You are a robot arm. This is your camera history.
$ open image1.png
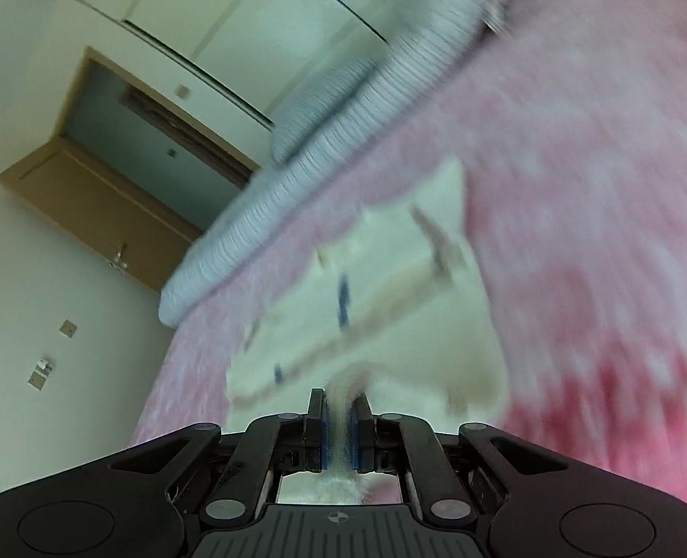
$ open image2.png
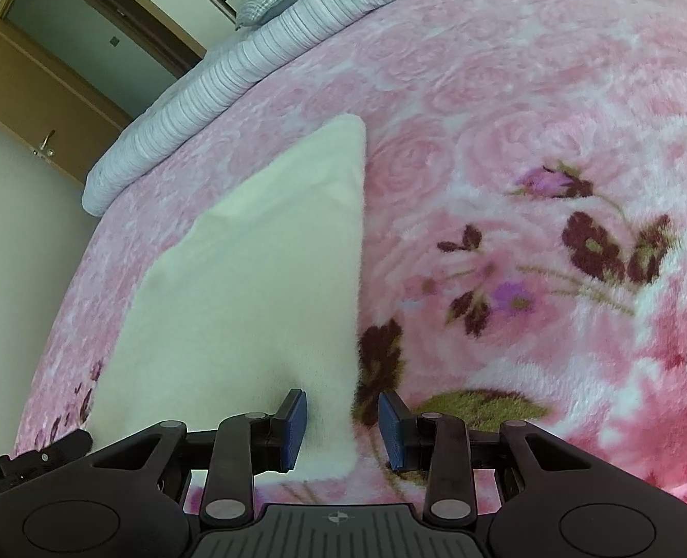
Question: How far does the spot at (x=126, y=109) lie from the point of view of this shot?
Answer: about 3.06 meters

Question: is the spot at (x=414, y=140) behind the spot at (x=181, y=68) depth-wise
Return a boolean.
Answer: false

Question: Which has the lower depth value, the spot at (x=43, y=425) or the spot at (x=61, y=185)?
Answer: the spot at (x=43, y=425)

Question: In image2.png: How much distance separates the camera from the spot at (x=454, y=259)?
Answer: about 0.23 meters

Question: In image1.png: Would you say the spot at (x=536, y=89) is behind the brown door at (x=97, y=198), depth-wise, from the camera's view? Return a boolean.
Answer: false

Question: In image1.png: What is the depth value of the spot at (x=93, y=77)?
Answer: about 2.55 meters

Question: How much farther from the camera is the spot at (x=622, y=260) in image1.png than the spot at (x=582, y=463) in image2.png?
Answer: 0.18 meters

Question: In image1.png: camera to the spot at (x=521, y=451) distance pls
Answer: about 0.07 meters

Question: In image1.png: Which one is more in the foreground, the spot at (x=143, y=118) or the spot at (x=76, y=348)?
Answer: the spot at (x=76, y=348)

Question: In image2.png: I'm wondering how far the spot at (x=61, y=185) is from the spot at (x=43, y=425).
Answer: about 1.79 meters

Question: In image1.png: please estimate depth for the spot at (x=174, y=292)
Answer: about 1.39 meters

